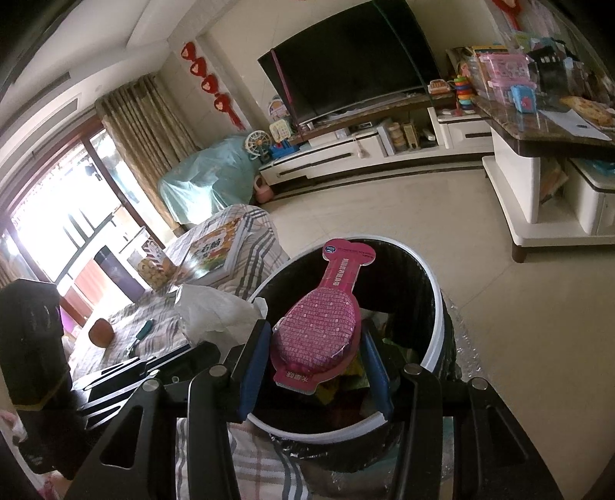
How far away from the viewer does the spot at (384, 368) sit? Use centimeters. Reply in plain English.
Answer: The spot at (384, 368) has a depth from the camera of 7.6 cm.
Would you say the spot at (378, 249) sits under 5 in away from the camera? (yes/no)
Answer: No
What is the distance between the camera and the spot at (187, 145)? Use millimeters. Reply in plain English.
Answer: In camera coordinates, the spot at (187, 145) has a depth of 2288 mm.
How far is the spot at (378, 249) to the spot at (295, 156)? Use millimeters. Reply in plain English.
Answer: Going straight from the spot at (378, 249) to the spot at (295, 156) covers 1686 mm.
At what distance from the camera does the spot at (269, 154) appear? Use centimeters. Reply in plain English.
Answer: The distance between the lens and the spot at (269, 154) is 190.4 cm.
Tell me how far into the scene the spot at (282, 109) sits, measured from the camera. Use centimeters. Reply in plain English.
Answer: The distance between the lens and the spot at (282, 109) is 172.9 cm.
